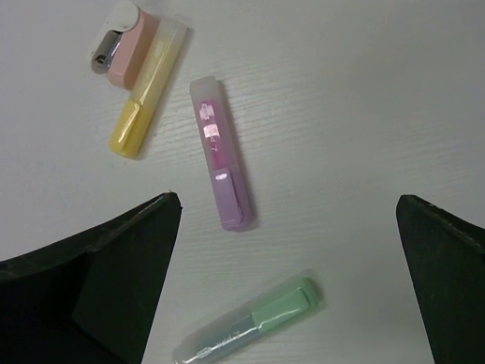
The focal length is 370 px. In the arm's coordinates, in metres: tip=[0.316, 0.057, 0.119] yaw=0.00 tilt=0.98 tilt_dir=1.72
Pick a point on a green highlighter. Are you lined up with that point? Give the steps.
Green highlighter: pixel (277, 309)
Spot straight below the gripper: (326, 196)
Error right in the image ≈ -0.033 m
Error up in the image ≈ -0.075 m
Image right, in the arm's axes = (cos(yaw), sin(yaw)) = (cos(0.00), sin(0.00)) = (1.000, 0.000)
Image up, in the arm's axes = (-sin(yaw), cos(yaw)) = (0.000, 1.000)
Move = error right × image right + error up × image up = -0.033 × (1.000, 0.000) + (-0.075) × (0.000, 1.000) = (-0.033, -0.075) m
Goal = tip + move = (0.316, 0.057) + (-0.033, -0.075) = (0.283, -0.018) m
Length of the move = √((-0.033)² + (-0.075)²) = 0.082 m
Lined up (within 0.02 m)? 0.082 ≥ 0.02, so no
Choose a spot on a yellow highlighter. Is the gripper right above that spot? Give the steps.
Yellow highlighter: pixel (132, 126)
Spot straight below the gripper: (326, 196)
Error right in the image ≈ -0.149 m
Error up in the image ≈ 0.056 m
Image right, in the arm's axes = (cos(yaw), sin(yaw)) = (cos(0.00), sin(0.00)) = (1.000, 0.000)
Image up, in the arm's axes = (-sin(yaw), cos(yaw)) = (0.000, 1.000)
Move = error right × image right + error up × image up = -0.149 × (1.000, 0.000) + 0.056 × (0.000, 1.000) = (-0.149, 0.056) m
Goal = tip + move = (0.316, 0.057) + (-0.149, 0.056) = (0.167, 0.113) m
Length of the move = √((-0.149)² + 0.056²) = 0.159 m
Lined up (within 0.02 m)? 0.159 ≥ 0.02, so no
